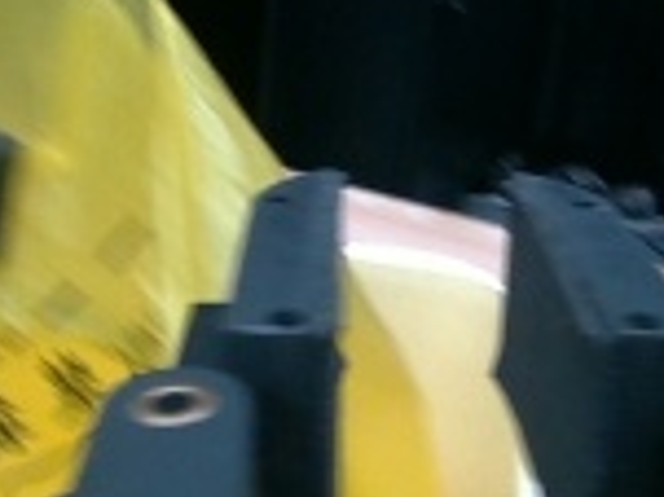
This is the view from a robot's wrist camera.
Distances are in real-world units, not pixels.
Q: distance between the spot at pixel 595,28 and the spot at pixel 569,138?
A: ~0.27 metres
Q: What distance separates the spot at pixel 595,28 from the camera?
A: ~2.11 metres
Q: Checking: how far is the spot at pixel 446,138 from my camera right now?
A: ~1.87 metres
